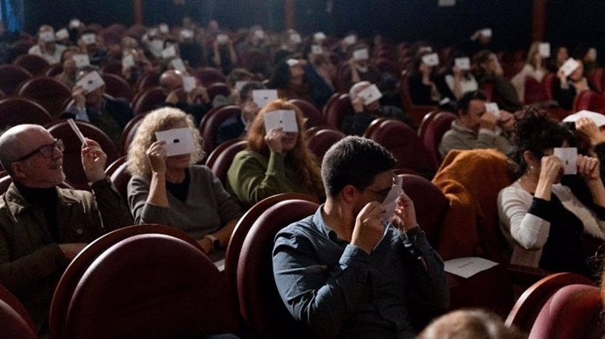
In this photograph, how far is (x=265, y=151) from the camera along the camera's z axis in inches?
129

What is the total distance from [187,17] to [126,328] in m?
13.4

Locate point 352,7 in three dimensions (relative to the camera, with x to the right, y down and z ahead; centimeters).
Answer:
(108, -352, 1541)

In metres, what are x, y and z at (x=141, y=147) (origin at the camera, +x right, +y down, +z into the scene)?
(-0.62, -0.08, 2.73)

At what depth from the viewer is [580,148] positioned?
114 inches

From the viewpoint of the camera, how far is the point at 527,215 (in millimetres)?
2578

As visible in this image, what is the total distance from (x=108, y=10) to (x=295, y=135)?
36.4 ft

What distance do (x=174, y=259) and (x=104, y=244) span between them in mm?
171

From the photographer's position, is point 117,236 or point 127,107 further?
point 127,107

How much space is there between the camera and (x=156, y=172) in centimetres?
255

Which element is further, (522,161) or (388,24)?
(388,24)

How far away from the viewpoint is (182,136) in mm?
2668

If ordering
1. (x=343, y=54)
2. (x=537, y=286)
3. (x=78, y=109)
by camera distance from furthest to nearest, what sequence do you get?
(x=343, y=54)
(x=78, y=109)
(x=537, y=286)

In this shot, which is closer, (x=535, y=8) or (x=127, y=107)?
(x=127, y=107)

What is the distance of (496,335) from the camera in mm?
892

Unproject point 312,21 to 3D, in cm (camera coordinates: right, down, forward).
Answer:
(22, -326, 1560)

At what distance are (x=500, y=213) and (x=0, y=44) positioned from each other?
8088mm

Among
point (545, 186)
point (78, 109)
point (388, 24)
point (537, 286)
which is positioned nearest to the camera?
point (537, 286)

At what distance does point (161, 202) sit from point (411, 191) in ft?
2.98

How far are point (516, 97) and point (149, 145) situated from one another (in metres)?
5.60

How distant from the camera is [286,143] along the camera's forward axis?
3223 millimetres

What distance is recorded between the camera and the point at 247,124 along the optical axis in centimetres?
431

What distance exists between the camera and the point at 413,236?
6.33ft
